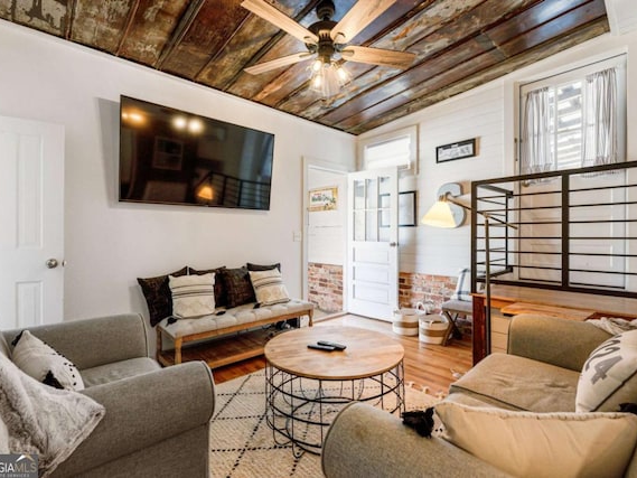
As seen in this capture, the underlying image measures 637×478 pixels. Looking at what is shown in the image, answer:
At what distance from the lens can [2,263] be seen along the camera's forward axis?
2.18m

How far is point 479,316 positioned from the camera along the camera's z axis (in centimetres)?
256

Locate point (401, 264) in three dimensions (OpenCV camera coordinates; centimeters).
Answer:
(110, 34, 427)

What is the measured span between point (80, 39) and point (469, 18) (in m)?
3.01

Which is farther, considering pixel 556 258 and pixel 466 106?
pixel 466 106

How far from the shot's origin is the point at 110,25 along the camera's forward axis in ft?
7.80

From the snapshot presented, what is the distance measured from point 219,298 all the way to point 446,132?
10.4 feet

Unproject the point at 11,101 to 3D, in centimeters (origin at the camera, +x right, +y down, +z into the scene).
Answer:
(-219, -99, 236)

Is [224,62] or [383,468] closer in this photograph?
[383,468]

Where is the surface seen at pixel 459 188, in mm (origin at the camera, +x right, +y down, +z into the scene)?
(1628, -580, 3701)

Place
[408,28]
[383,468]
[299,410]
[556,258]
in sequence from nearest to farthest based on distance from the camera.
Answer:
[383,468]
[299,410]
[408,28]
[556,258]

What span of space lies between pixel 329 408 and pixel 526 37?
3369 mm

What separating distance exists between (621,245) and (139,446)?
12.1 feet

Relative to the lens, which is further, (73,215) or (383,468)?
(73,215)

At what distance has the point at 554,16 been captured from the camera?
2487 mm

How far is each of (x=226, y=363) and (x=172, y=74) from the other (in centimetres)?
267

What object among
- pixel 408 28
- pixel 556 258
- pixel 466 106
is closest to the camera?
pixel 408 28

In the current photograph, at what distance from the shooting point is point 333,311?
195 inches

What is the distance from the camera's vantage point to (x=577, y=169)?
7.91ft

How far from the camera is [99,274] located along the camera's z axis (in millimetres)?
2722

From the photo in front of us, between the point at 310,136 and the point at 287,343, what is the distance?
9.73 ft

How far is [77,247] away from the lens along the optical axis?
8.61ft

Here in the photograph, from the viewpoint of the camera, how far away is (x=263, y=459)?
1677mm
